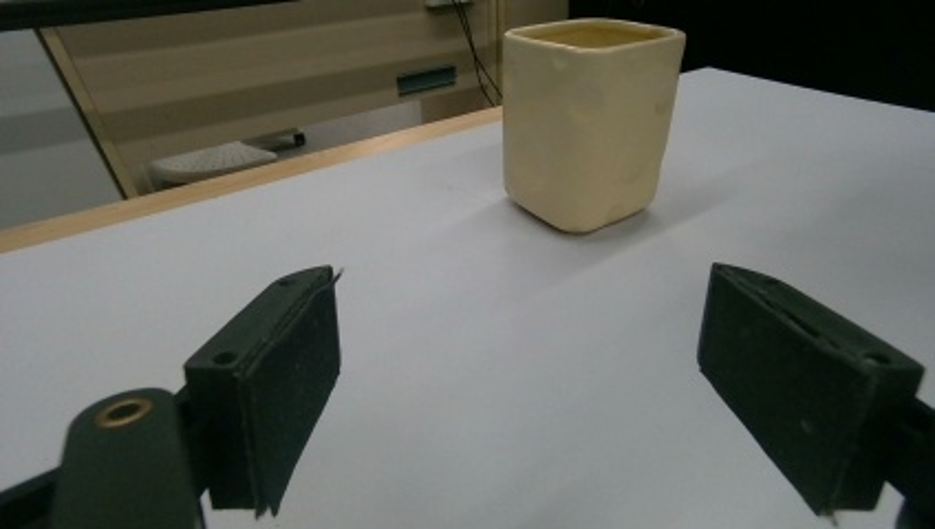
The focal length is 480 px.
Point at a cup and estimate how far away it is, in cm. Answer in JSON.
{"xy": [589, 67], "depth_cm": 23.5}
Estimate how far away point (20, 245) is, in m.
0.359
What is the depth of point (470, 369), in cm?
21.4
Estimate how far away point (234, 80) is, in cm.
125.3
